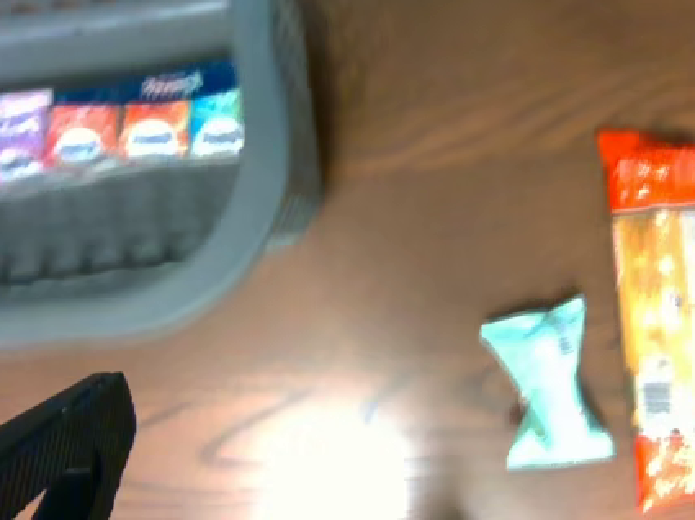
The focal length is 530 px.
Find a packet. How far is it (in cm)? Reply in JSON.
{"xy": [533, 339], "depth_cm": 42.6}
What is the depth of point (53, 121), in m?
0.399
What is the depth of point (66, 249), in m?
0.452
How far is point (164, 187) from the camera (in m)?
0.448
